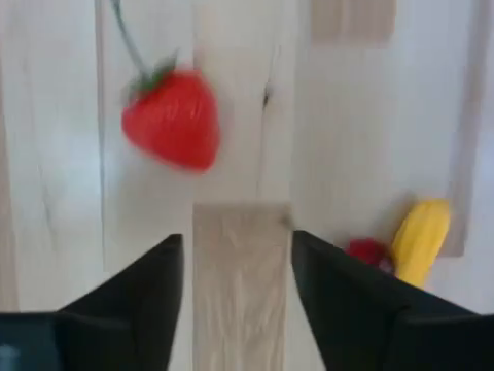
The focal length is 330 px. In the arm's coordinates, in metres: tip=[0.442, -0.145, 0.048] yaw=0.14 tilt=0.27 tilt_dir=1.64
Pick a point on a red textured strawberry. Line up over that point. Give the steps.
Red textured strawberry: at (171, 128)
Where the gripper would land: (224, 219)
Offset right in the picture ≈ -0.024 m
Offset up in the picture ≈ 0.041 m
Picture right, in the arm's axes = (cos(yaw), sin(yaw)) = (cos(0.14), sin(0.14)) = (0.990, 0.140)
Picture up, in the arm's axes = (-sin(yaw), cos(yaw)) = (-0.140, 0.990)
Move = offset right × picture right + offset up × picture up = -0.024 × (0.990, 0.140) + 0.041 × (-0.140, 0.990) = (-0.030, 0.037) m
Target = tip + move = (0.442, -0.145) + (-0.030, 0.037) = (0.412, -0.108) m
Length of the move = √((-0.030)² + 0.037²) = 0.048 m
Already lined up (within 0.02 m)? 0.048 ≥ 0.02, so no
